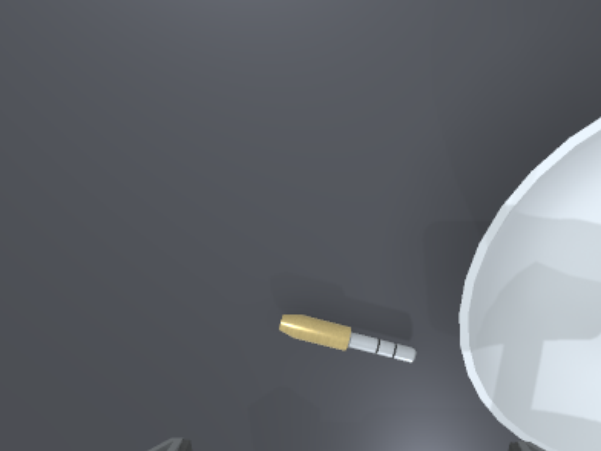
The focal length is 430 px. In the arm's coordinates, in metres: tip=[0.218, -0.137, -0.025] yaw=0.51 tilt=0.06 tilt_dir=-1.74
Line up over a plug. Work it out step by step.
Plug: at (341, 336)
Spot straight below the gripper: (354, 345)
Error right in the image ≈ -0.006 m
Error up in the image ≈ 0.005 m
Image right, in the arm's axes = (cos(yaw), sin(yaw)) = (cos(0.51), sin(0.51)) = (0.873, 0.488)
Image up, in the arm's axes = (-sin(yaw), cos(yaw)) = (-0.488, 0.873)
Move = error right × image right + error up × image up = -0.006 × (0.873, 0.488) + 0.005 × (-0.488, 0.873) = (-0.008, 0.001) m
Target = tip + move = (0.218, -0.137) + (-0.008, 0.001) = (0.210, -0.136) m
Distance to move = √((-0.008)² + 0.001²) = 0.008 m
Already lined up (within 0.02 m)? 0.008 < 0.02, so yes
